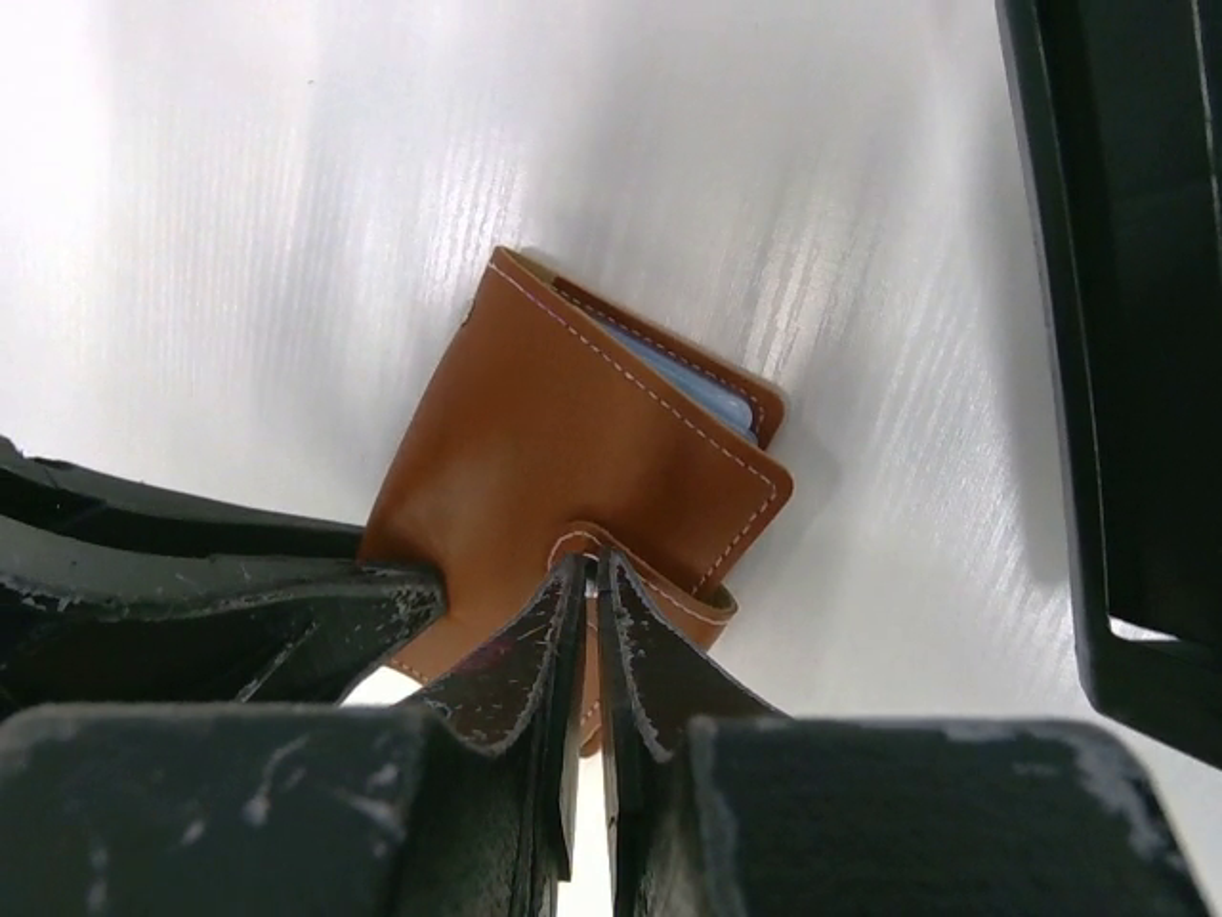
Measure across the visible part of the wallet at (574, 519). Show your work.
Actual size ≈ 8.4 cm
Opposite edges: (405, 435), (731, 598)
Apparent size = sqrt((731 - 405)^2 + (598 - 435)^2) = 364 px
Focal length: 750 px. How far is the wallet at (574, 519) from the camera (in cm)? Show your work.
Depth = focal length * actual size / apparent size = 750 * 8.4 / 364 = 17.3 cm
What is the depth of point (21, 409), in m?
0.25
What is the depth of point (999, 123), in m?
0.13
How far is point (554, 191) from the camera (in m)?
0.16
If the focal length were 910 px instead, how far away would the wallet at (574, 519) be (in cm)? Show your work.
Depth = focal length * actual size / apparent size = 910 * 8.4 / 364 = 21.0 cm
